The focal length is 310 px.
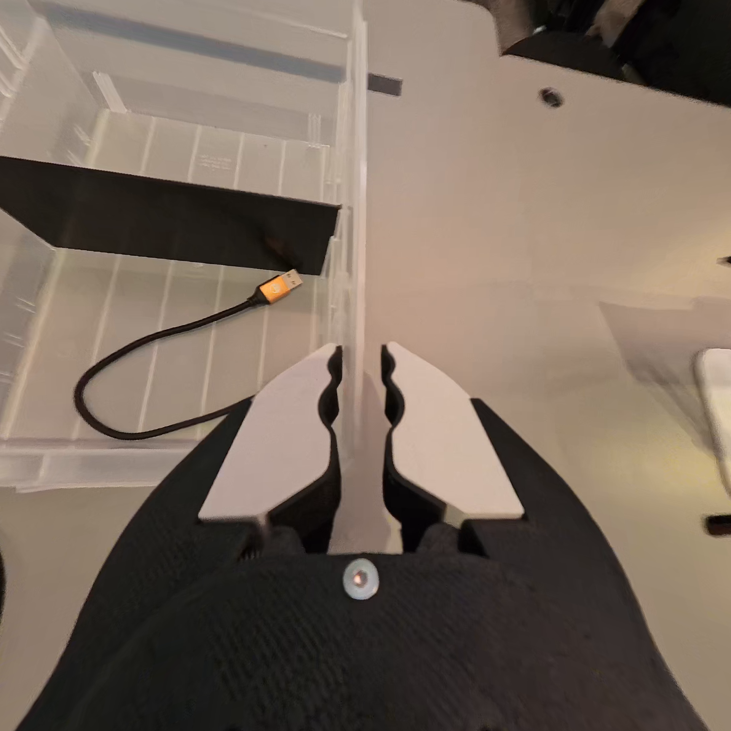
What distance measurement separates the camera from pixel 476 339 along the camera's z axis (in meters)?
0.26

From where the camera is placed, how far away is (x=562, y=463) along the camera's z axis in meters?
0.28

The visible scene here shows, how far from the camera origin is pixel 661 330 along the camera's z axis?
1.122ft

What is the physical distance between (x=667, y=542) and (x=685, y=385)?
0.537ft

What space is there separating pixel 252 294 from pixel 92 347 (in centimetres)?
10.6

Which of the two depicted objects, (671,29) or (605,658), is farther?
(671,29)

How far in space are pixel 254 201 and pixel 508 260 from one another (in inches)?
9.05

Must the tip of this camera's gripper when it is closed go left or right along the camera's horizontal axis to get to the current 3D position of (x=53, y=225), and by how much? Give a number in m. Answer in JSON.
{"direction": "left", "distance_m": 0.192}

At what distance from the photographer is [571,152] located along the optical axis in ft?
1.27

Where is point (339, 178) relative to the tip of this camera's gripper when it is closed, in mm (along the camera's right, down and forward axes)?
(-19, -134, 85)

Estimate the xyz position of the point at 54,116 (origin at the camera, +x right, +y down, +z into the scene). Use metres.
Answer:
(-0.209, -0.167, 0.206)

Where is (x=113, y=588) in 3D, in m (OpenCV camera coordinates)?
(-0.043, 0.038, 0.053)

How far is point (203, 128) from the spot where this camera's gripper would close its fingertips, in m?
0.26

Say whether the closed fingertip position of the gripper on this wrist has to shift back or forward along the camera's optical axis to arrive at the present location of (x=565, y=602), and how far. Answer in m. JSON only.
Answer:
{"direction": "back", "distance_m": 0.095}

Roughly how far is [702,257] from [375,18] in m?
0.48

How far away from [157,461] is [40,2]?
292mm

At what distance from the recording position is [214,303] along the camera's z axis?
8.78 inches

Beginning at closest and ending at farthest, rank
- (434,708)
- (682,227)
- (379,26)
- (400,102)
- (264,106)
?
(434,708), (264,106), (400,102), (379,26), (682,227)

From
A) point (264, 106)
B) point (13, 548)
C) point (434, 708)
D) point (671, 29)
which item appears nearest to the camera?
point (434, 708)

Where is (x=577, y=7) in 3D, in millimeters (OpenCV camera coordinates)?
(567, -956, 819)

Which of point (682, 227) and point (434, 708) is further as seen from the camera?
point (682, 227)

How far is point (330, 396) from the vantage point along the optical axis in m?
0.10

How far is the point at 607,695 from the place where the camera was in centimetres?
3.9

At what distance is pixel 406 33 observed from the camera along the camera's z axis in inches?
13.48

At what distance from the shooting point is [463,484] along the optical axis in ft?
0.23

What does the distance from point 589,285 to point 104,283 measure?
0.45 meters

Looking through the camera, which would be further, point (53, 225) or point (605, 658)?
point (53, 225)
